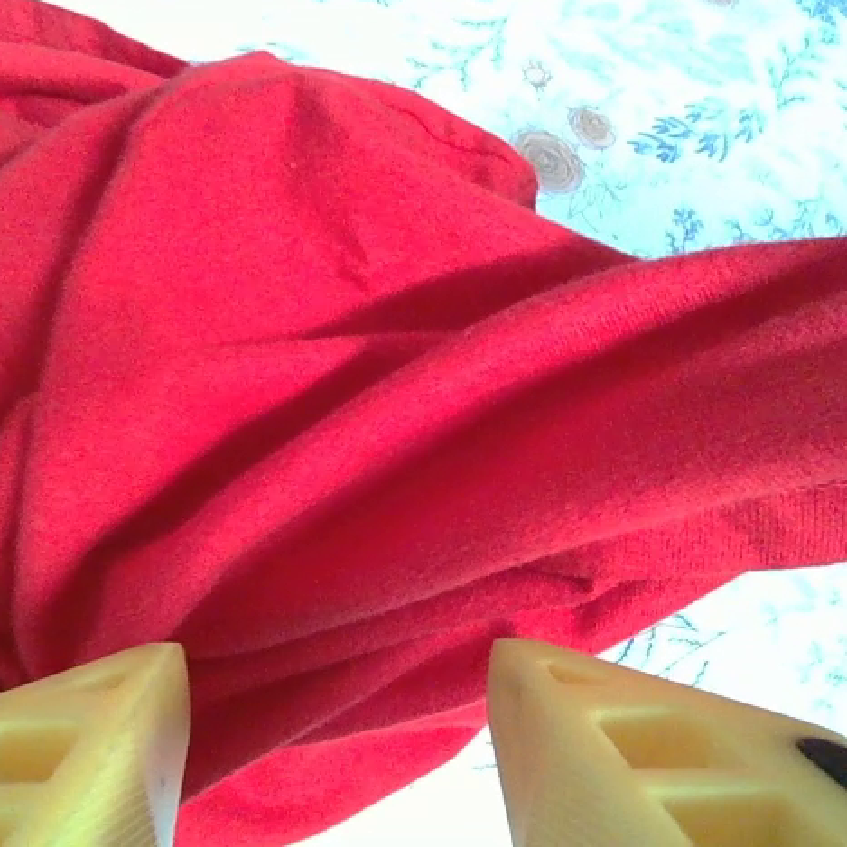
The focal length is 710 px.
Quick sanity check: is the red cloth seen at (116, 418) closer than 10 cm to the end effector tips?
Yep

